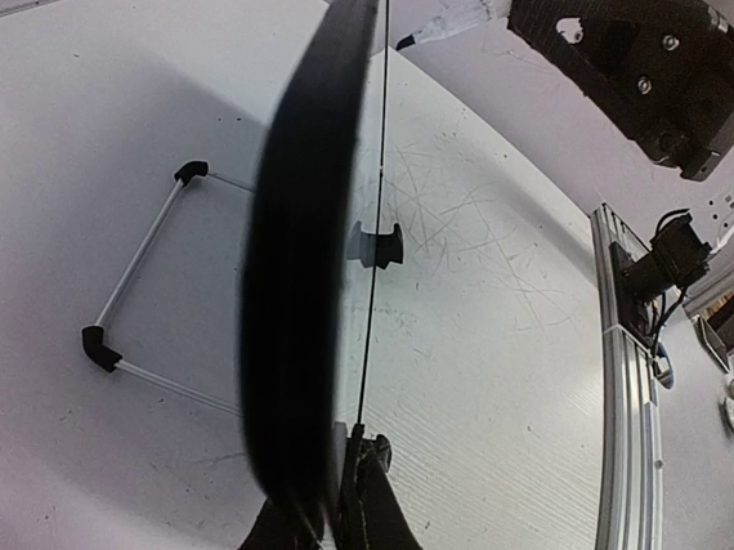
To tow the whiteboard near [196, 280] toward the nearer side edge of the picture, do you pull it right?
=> No
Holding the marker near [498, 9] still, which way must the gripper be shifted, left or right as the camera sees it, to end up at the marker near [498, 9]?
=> Right
